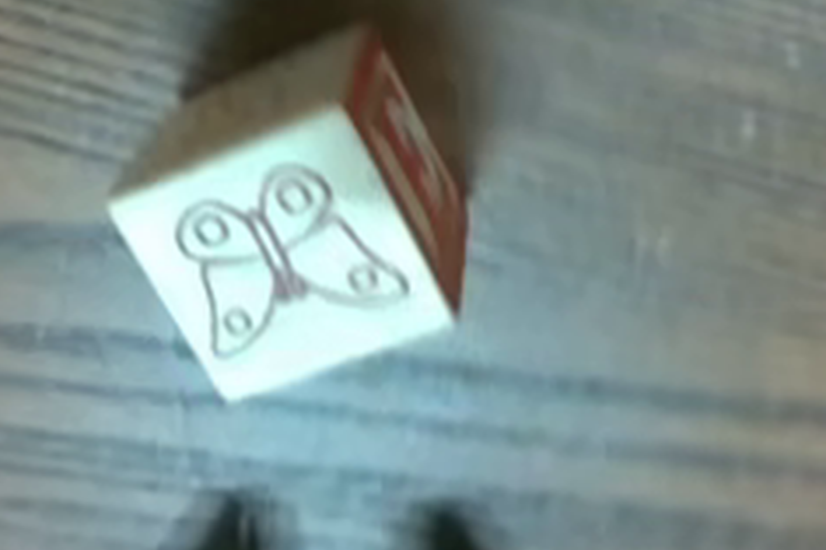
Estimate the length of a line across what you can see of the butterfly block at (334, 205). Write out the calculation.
Actual size ≈ 3.6 cm
Opposite edges: (162, 292), (434, 156)
Size in pixels = √((434 - 162)² + (292 - 156)²) = 304 px
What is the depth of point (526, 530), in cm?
17.2
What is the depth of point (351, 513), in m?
0.175
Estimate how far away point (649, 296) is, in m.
0.154
